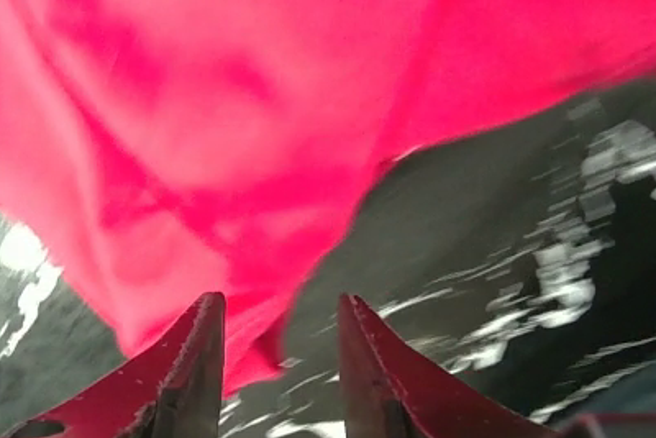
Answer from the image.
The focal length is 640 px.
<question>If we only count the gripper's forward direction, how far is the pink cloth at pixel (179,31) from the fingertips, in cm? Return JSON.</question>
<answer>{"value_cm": 6.9}</answer>
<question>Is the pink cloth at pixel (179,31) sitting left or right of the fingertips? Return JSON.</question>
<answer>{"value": "left"}</answer>
